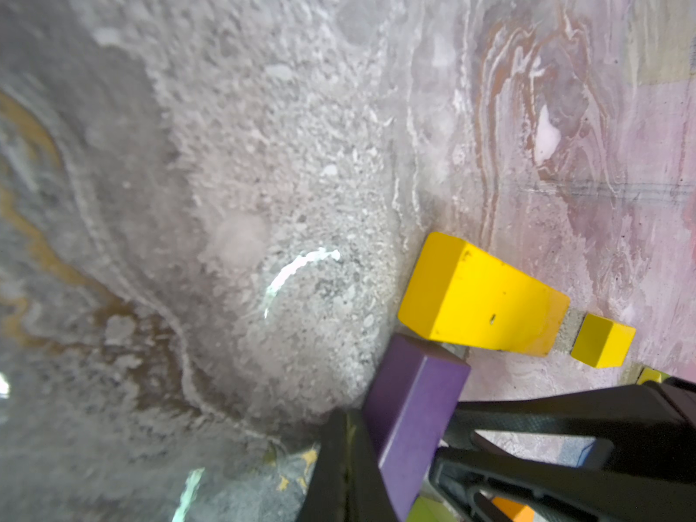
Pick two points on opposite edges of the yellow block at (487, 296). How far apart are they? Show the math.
Actual size ≈ 2.8 cm
Opposite edges: (467, 345), (502, 261)
Size in pixels = √((502 - 467)² + (345 - 261)²) = 91 px
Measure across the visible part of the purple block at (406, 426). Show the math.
Actual size ≈ 2.9 cm
Opposite edges: (362, 407), (439, 440)
Size in pixels = √((439 - 362)² + (440 - 407)²) = 84 px
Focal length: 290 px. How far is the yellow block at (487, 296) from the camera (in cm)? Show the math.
Depth = focal length · actual size / size in pixels = 290 · 2.8 / 91 = 8.9 cm
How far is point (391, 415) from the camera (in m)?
0.091
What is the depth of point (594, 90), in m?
0.131
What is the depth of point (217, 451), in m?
0.076
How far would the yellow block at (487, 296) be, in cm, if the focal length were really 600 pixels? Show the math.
Depth = focal length · actual size / size in pixels = 600 · 2.8 / 91 = 18.5 cm
